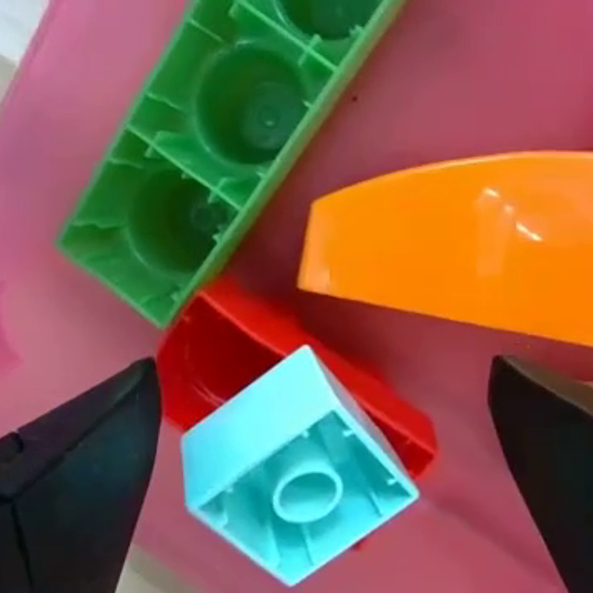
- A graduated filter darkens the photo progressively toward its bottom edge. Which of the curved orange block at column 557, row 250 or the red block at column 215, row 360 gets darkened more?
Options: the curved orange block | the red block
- the red block
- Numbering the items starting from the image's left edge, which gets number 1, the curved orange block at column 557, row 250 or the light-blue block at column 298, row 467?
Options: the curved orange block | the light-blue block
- the light-blue block
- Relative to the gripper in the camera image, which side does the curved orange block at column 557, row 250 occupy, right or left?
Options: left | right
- right
